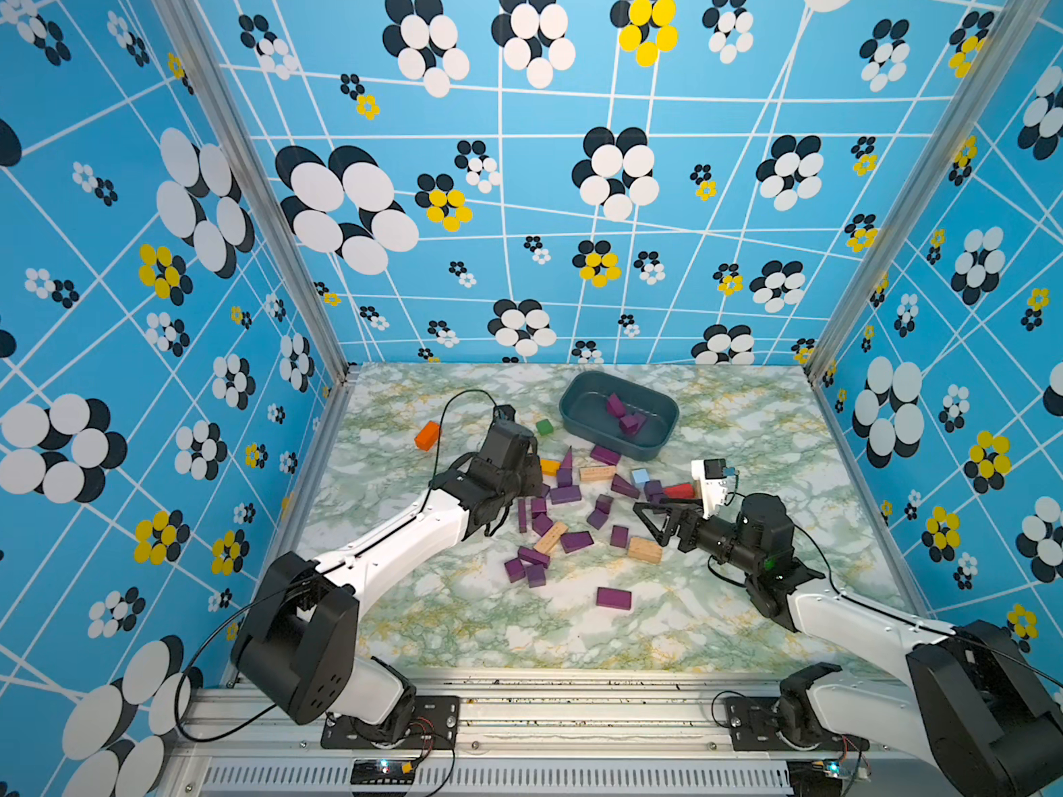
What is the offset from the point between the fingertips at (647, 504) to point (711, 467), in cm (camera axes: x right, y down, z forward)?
8.2, -7.1, -8.0
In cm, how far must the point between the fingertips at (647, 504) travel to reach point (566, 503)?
21.1
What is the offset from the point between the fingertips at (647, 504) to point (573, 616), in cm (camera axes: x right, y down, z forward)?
-12.3, 19.7, 1.9
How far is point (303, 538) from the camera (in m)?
0.962
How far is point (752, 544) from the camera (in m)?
0.685
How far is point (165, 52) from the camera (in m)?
0.712
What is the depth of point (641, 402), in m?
1.133
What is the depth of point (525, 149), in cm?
87.7
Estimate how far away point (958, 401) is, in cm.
83.8
